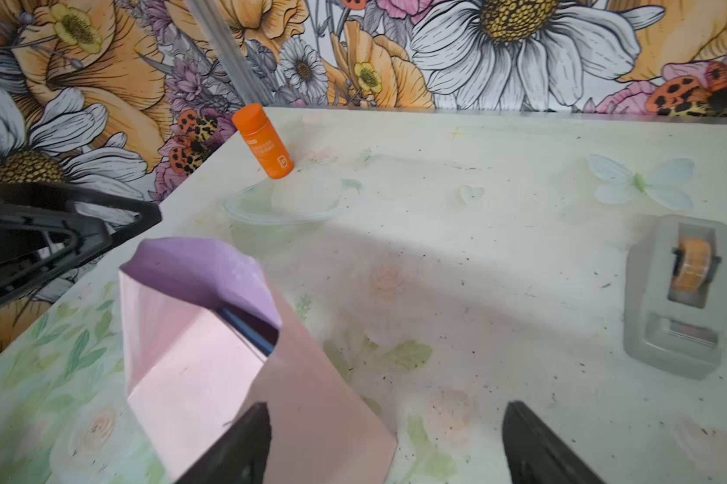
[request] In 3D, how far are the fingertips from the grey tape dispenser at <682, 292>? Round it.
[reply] About 27 cm
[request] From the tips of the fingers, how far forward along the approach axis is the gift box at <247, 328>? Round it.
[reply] About 9 cm
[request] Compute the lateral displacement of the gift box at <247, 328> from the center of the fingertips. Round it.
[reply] 9 cm left
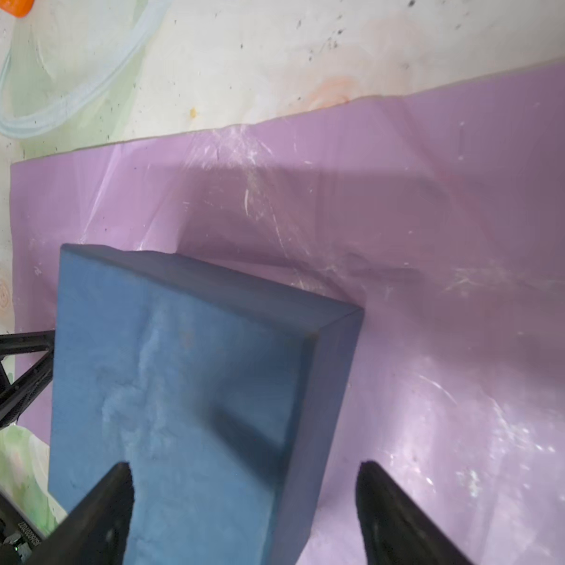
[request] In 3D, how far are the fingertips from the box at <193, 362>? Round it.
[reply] About 4 cm
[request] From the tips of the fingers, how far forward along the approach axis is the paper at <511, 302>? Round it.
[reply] About 5 cm
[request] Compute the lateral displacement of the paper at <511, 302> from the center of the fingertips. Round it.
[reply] 10 cm right
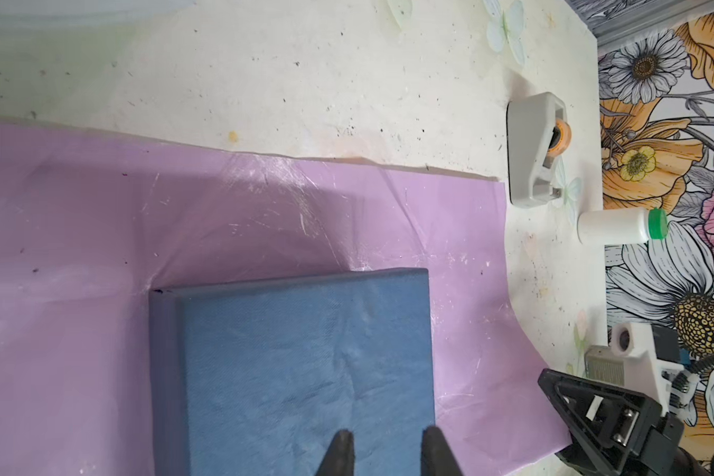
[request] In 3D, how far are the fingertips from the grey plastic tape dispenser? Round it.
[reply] About 38 cm
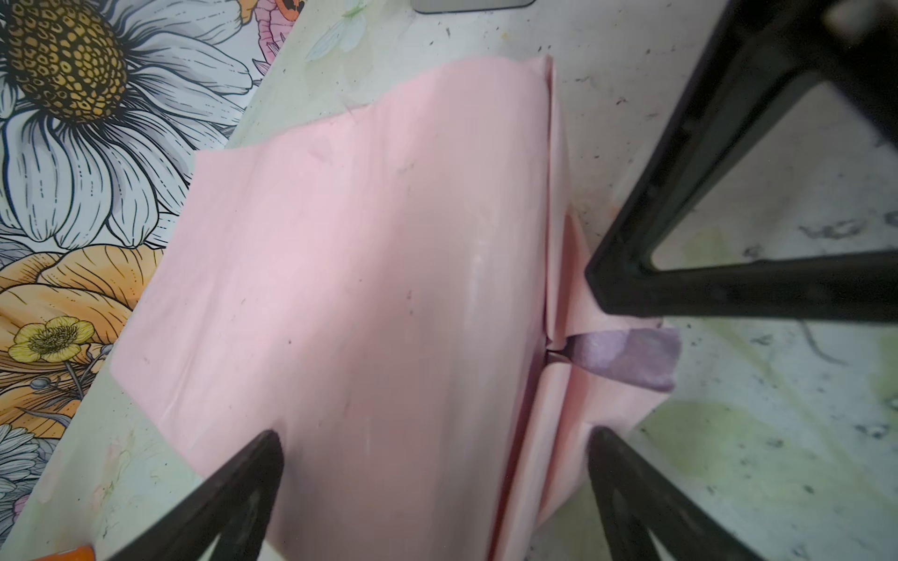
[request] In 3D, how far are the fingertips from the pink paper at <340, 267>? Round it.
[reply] About 7 cm
